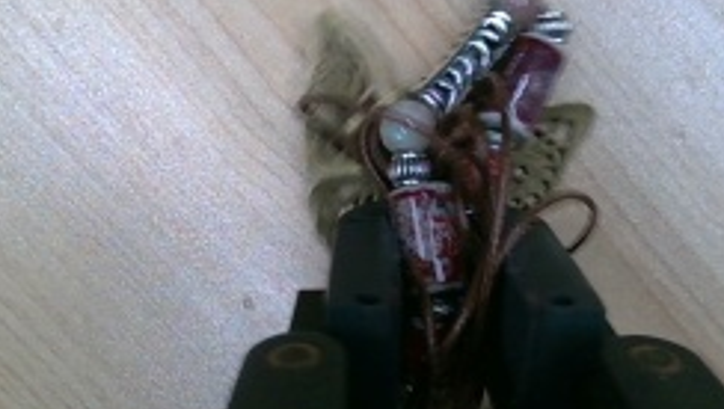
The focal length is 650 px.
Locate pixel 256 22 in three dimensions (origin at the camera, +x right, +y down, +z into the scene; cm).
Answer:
(-1.7, -3.0, 10.8)

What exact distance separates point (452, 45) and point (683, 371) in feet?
0.183

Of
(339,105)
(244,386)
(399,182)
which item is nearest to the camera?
(244,386)

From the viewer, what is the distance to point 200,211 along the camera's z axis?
0.365 feet

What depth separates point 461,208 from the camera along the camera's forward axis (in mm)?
86

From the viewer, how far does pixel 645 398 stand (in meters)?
0.063

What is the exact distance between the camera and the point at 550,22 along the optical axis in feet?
0.335

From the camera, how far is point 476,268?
8.5 centimetres

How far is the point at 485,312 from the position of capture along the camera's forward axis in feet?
0.280

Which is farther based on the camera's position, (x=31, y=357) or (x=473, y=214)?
(x=31, y=357)

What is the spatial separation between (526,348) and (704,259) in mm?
52

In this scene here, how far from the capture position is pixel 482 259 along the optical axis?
84mm

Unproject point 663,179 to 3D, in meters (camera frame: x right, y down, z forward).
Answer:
(0.050, -0.004, 0.106)

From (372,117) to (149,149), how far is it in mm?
41

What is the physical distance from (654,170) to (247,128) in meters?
0.068

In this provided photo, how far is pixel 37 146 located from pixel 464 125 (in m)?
0.074

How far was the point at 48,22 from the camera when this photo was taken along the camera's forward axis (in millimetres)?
110

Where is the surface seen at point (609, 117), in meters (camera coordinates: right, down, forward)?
(0.041, -0.014, 0.106)

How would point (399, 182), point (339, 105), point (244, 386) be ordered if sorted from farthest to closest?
point (339, 105)
point (399, 182)
point (244, 386)

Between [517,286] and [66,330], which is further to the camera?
[66,330]

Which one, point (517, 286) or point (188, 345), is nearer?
point (517, 286)

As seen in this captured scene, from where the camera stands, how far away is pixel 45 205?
4.45 inches
